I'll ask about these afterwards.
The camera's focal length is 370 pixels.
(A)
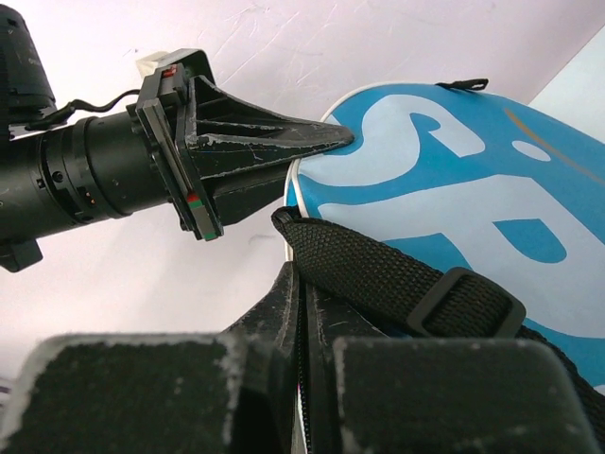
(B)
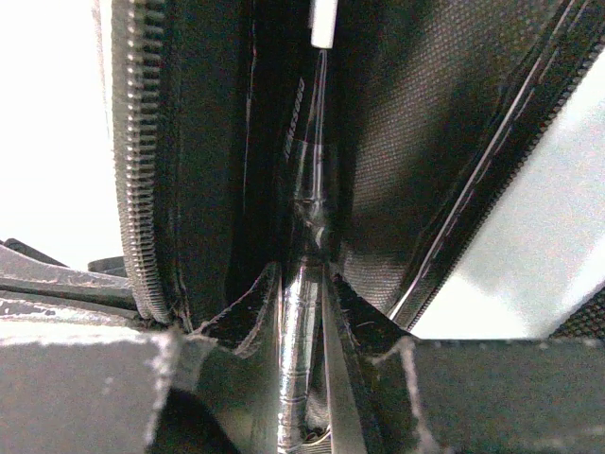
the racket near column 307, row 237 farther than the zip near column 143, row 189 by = 49 mm
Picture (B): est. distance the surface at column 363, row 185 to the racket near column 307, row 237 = 26 mm
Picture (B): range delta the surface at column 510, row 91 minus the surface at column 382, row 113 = -21 mm
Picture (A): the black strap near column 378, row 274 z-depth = 106 mm
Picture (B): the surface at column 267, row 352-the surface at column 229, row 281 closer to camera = the surface at column 267, row 352
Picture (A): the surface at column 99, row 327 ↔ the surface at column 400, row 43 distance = 538 mm
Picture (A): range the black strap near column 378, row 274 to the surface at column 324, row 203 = 56 mm
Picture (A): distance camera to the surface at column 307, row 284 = 116 mm
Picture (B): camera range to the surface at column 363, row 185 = 114 mm
